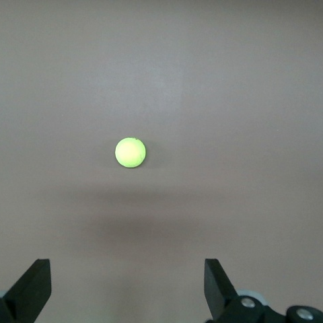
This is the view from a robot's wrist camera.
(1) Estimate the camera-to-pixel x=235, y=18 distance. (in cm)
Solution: The camera is separated from pixel x=235, y=18 by 54.2 cm.
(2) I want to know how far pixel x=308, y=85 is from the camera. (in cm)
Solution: In this image, the depth of pixel x=308, y=85 is roughly 57.2 cm.
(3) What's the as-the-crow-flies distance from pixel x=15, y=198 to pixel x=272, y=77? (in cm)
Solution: Going straight from pixel x=15, y=198 to pixel x=272, y=77 covers 62.1 cm.
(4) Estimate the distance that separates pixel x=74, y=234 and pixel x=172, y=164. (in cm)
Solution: The direct distance between pixel x=74, y=234 and pixel x=172, y=164 works out to 27.5 cm.
